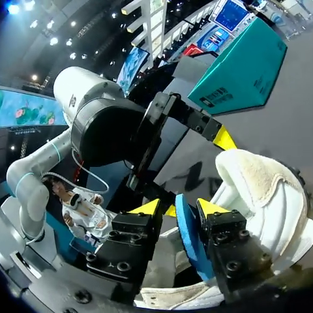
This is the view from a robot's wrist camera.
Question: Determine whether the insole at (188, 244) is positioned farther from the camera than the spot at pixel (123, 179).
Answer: No.

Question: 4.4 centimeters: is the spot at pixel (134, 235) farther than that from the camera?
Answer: Yes.

